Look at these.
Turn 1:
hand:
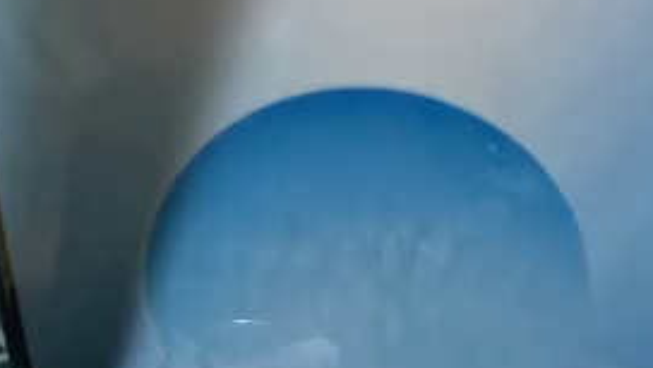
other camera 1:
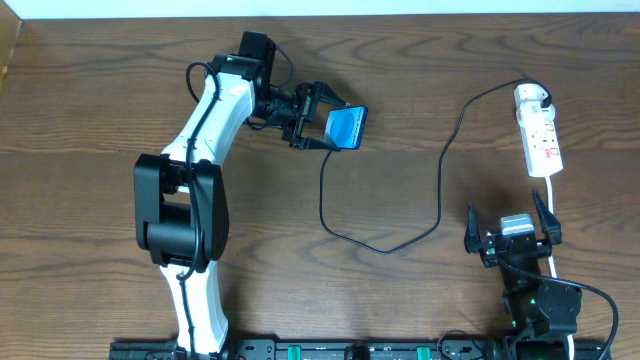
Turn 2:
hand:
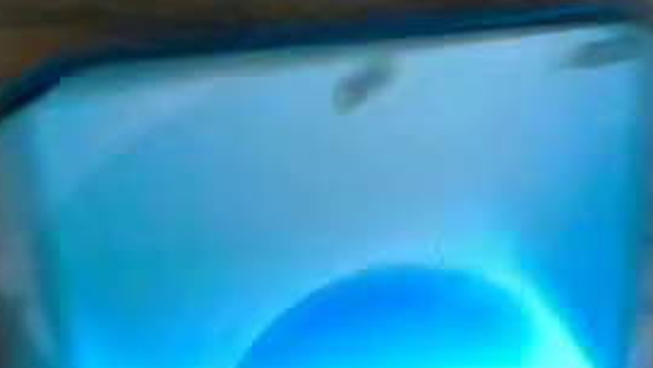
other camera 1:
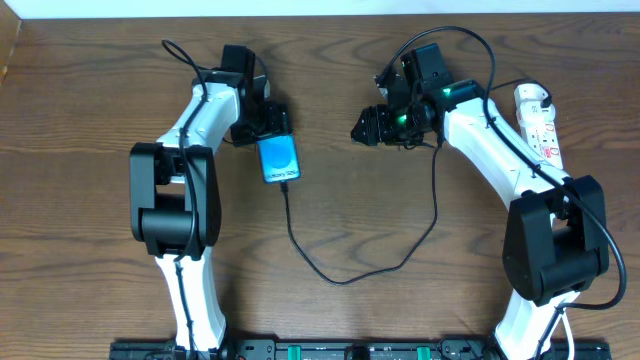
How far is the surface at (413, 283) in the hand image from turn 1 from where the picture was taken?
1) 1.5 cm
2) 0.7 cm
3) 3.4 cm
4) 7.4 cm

4

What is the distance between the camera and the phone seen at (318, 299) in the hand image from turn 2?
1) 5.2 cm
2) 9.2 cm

2

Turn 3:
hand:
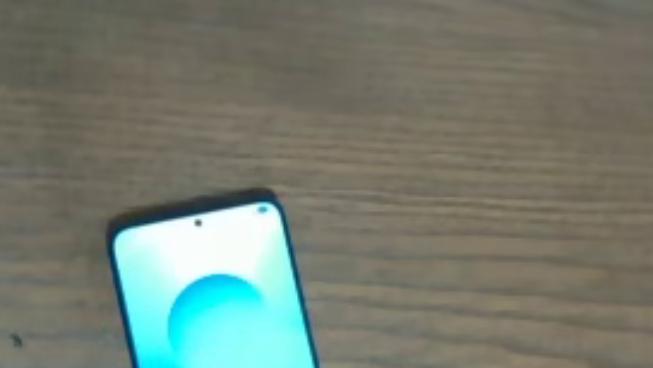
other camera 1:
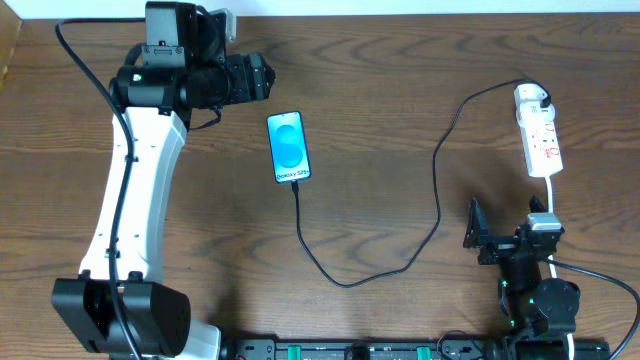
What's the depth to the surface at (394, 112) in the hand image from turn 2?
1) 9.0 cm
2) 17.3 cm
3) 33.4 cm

1

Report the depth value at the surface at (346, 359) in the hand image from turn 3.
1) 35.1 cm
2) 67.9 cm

1

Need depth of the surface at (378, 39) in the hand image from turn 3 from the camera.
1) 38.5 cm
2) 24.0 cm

1

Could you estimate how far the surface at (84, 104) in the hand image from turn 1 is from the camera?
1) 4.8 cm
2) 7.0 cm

2

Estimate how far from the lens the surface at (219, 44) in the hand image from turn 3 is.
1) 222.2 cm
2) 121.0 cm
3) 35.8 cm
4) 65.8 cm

3

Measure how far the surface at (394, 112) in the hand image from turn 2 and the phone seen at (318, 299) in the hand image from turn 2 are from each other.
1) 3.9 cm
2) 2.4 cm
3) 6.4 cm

2

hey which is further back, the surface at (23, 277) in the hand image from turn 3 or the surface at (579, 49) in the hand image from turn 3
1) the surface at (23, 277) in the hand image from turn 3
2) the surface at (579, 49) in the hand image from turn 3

2

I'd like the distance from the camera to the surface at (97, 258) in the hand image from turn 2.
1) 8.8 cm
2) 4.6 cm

1

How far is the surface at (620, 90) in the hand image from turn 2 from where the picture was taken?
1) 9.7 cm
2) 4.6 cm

1

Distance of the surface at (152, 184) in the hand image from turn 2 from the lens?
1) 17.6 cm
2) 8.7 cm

2

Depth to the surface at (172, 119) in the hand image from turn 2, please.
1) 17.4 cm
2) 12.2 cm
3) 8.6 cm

3

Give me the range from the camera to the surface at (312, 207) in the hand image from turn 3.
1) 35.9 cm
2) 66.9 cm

1

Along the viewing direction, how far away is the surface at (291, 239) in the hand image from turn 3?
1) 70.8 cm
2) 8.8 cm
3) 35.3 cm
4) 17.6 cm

3

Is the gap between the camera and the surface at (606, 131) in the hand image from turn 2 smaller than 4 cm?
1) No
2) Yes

1

